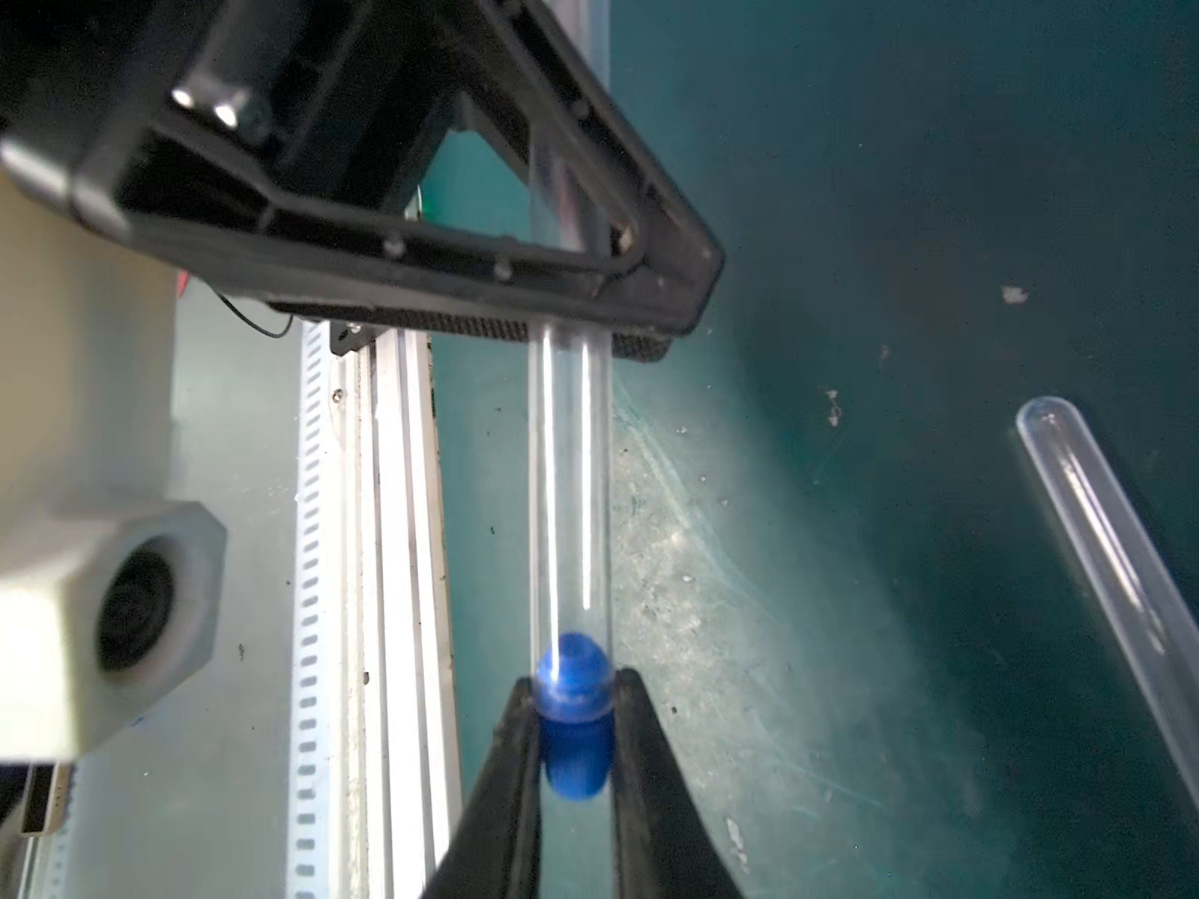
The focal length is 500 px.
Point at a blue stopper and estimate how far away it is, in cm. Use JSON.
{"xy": [572, 700], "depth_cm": 8.3}
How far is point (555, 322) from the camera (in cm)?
8.3
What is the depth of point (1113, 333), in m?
0.14
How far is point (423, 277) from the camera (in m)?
0.07
